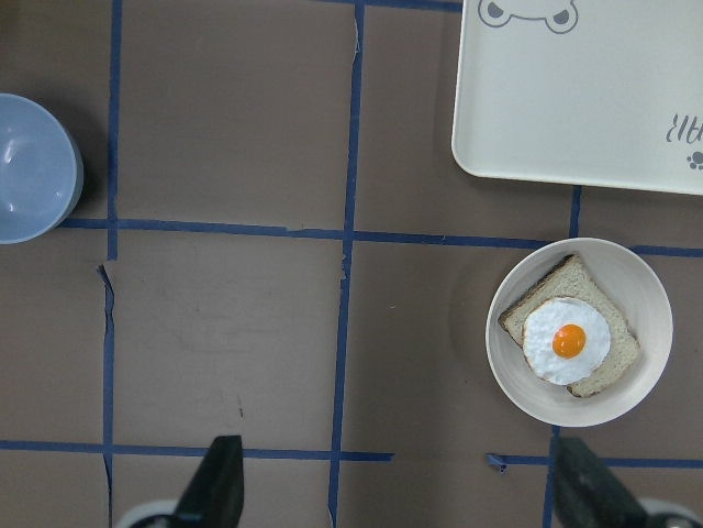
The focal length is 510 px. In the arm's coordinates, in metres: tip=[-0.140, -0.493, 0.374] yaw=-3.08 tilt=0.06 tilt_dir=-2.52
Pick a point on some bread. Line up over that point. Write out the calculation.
Bread: at (567, 279)
Spot straight below the gripper: (348, 293)
Gap right in the image ≈ 0.227 m
Gap up in the image ≈ 0.013 m
Image right, in the arm's axes = (cos(yaw), sin(yaw)) = (cos(-3.08), sin(-3.08)) = (-0.998, -0.062)
Image up, in the arm's axes = (-sin(yaw), cos(yaw)) = (0.062, -0.998)
Move = gap right * image right + gap up * image up = 0.227 * (-0.998, -0.062) + 0.013 * (0.062, -0.998) = (-0.226, -0.027) m
Goal = tip + move = (-0.140, -0.493) + (-0.226, -0.027) = (-0.366, -0.520) m
Distance to move = sqrt((-0.226)^2 + (-0.027)^2) = 0.228 m
Lined up before moving (within 0.02 m)? 0.228 >= 0.02, so no
